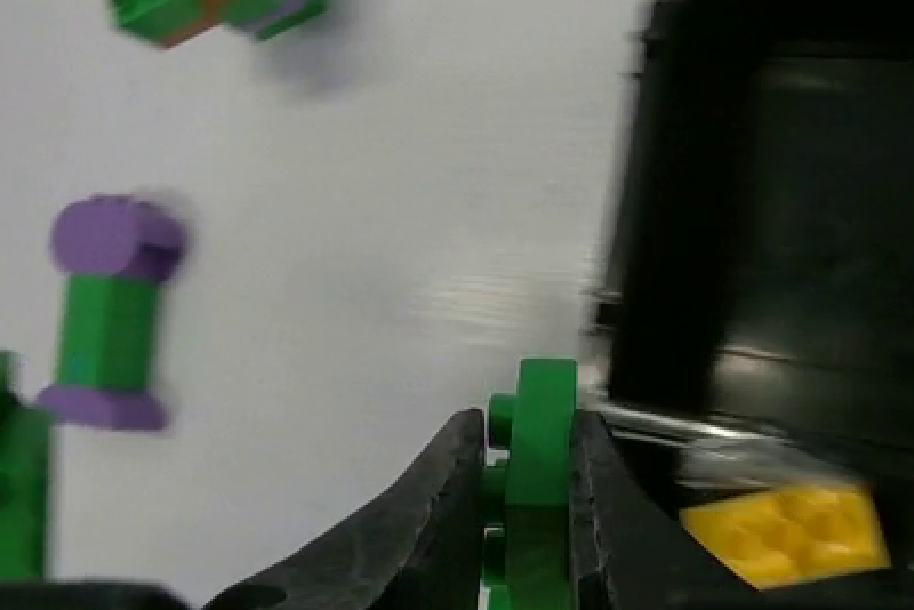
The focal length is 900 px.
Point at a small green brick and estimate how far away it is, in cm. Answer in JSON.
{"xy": [108, 339], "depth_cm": 44.7}
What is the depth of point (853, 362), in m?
0.33
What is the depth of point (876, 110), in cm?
33.4
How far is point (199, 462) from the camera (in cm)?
45.1
